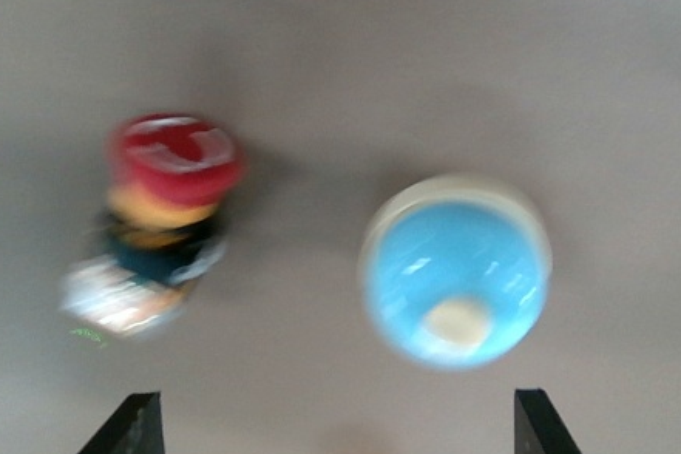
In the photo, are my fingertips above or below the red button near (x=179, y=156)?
The fingertips appear below the red button near (x=179, y=156) in the photo.

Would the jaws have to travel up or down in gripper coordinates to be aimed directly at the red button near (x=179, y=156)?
Shift up.

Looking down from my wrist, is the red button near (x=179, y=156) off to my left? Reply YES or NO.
YES

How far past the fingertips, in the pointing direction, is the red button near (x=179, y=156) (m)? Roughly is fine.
Close to 0.03 m.

